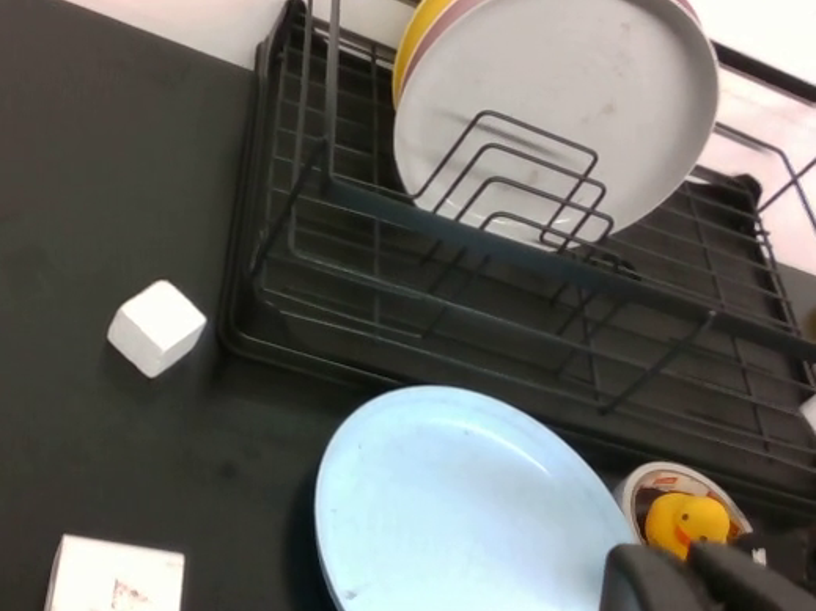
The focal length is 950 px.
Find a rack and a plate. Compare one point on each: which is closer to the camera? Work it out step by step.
Rack: pixel (650, 341), depth ~ 67.0 cm
Plate: pixel (607, 69), depth ~ 56.3 cm
Compare the depths: 56.3 < 67.0
Answer: plate
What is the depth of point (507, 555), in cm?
51.7
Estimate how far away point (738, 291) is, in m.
0.754
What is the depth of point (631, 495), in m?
0.555
